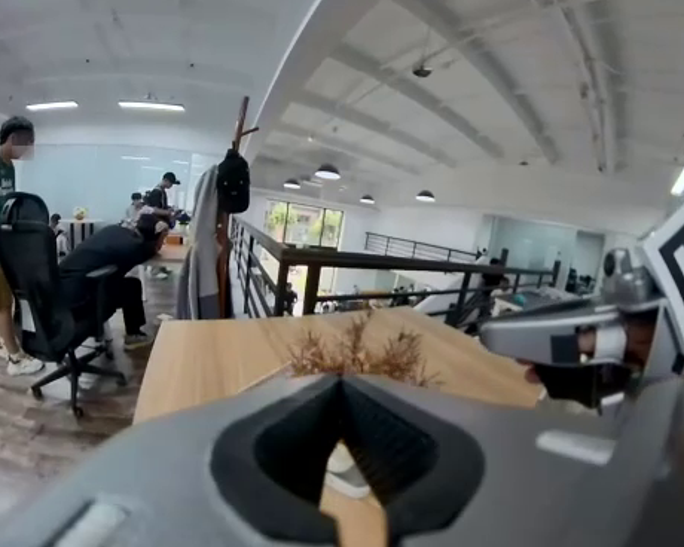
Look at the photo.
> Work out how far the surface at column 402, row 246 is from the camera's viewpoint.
6.82 m
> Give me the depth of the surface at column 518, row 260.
5.71 m
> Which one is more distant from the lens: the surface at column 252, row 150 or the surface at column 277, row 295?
the surface at column 252, row 150
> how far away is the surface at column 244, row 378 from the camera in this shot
0.50 m
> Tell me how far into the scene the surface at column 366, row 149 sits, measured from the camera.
5.55 m
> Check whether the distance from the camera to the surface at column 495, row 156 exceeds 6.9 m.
no
